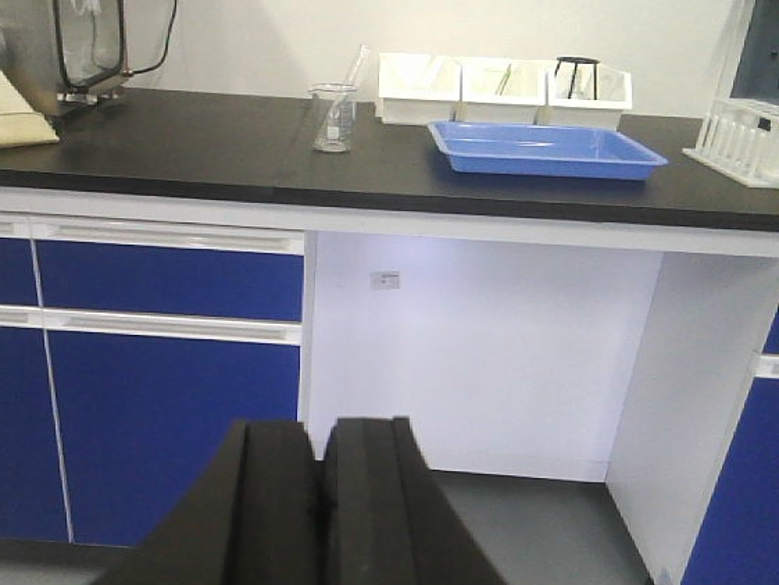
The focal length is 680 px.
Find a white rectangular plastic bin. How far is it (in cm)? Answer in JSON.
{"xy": [415, 75], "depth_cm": 147.7}
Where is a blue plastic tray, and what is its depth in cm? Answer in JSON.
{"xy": [526, 159], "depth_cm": 97.2}
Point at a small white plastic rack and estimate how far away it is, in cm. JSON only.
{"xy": [738, 145], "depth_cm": 105.0}
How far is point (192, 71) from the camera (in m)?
1.574
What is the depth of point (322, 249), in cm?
133.0
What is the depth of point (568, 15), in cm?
145.6
